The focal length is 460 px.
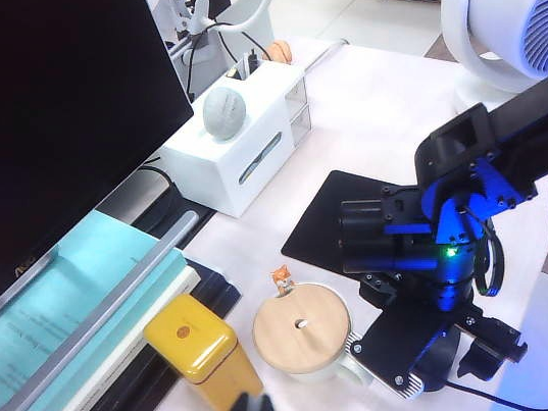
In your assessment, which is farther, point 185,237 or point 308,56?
point 308,56

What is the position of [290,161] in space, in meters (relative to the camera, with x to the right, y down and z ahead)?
(0.028, -0.074, 0.783)

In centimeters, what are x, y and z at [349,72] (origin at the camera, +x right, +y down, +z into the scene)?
(15.1, -26.5, 92.5)

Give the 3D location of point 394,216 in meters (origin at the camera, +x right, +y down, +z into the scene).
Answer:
(0.093, 0.009, 0.351)

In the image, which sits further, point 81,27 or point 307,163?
point 307,163

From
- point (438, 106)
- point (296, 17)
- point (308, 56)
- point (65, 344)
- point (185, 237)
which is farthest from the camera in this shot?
point (296, 17)

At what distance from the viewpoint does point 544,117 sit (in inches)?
10.72

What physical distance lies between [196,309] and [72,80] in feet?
0.817

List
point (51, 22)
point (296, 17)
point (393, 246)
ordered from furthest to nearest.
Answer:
1. point (296, 17)
2. point (51, 22)
3. point (393, 246)

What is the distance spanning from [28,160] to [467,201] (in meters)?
0.384

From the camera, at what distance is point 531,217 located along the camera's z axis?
0.605 metres

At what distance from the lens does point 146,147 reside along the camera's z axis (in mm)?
554

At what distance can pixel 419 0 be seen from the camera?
260.4 cm

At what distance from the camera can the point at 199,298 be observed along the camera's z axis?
1.904 feet

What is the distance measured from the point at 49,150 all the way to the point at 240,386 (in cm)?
30.1

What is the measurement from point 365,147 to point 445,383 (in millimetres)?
411

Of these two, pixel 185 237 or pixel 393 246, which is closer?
pixel 393 246

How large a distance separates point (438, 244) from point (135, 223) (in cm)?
52.9

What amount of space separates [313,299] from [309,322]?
0.029m

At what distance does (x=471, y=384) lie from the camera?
1.584 feet

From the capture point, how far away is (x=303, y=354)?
0.459 metres

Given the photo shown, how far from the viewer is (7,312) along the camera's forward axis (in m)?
0.553

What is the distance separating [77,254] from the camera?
23.40 inches
